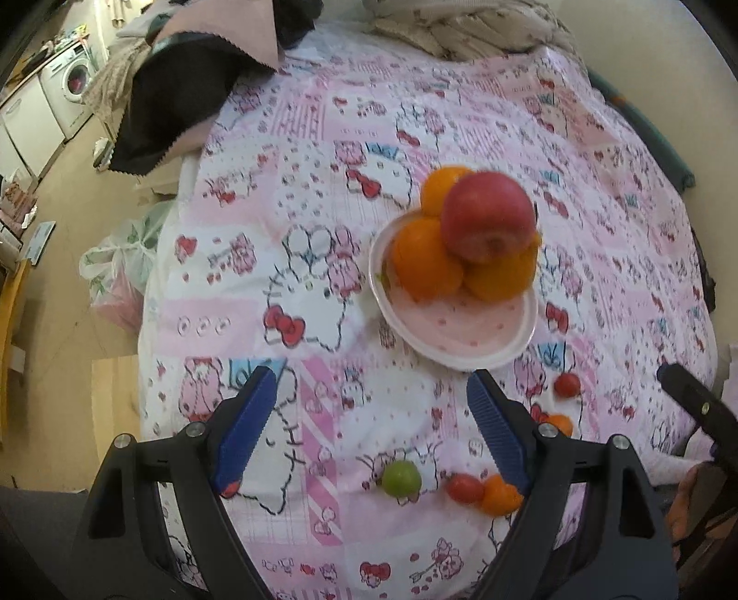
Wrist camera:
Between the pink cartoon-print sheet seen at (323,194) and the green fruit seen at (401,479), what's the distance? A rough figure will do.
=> 12 inches.
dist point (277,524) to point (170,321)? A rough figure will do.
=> 8 inches.
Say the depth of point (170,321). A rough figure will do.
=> 9 inches.
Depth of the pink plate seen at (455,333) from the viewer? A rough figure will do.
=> 11 inches.
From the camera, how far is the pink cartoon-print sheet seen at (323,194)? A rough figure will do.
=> 13 inches.
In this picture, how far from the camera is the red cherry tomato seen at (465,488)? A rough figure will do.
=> 8 inches.
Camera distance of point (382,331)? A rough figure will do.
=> 11 inches.
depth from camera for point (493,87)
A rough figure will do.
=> 23 inches.
